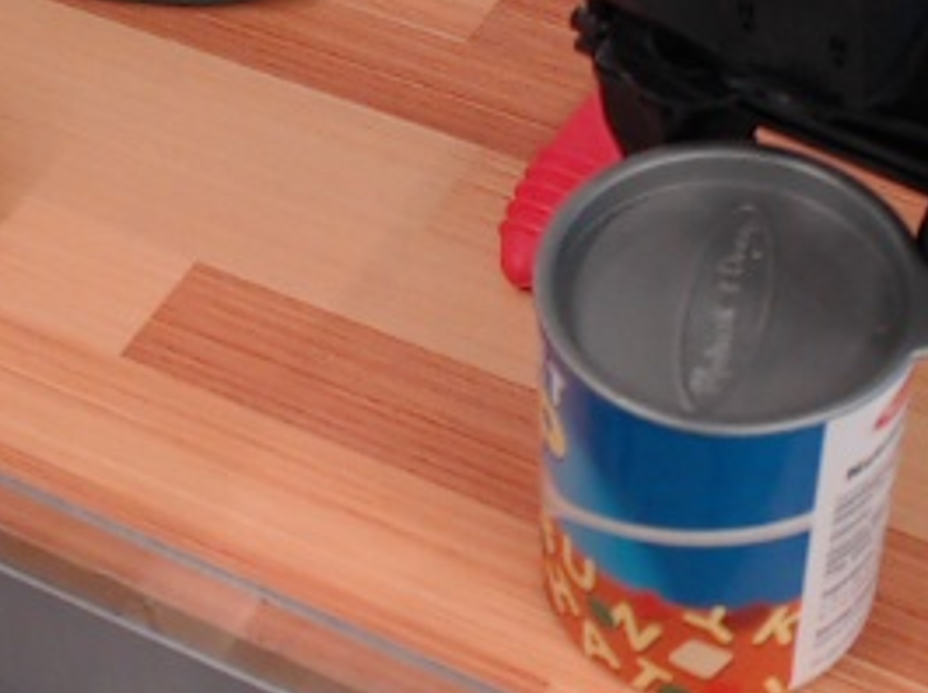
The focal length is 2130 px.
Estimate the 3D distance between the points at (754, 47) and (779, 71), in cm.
0.6
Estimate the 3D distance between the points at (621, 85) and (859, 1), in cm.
6.5
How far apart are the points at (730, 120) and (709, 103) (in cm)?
1.4
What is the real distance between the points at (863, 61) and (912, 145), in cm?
3.2
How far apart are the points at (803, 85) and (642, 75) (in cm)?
3.6
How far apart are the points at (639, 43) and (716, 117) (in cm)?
3.3
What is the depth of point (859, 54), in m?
0.328
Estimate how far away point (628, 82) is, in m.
0.371
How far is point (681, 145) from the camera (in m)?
0.388
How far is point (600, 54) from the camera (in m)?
0.372
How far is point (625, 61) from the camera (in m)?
0.371
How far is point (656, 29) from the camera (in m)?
0.369
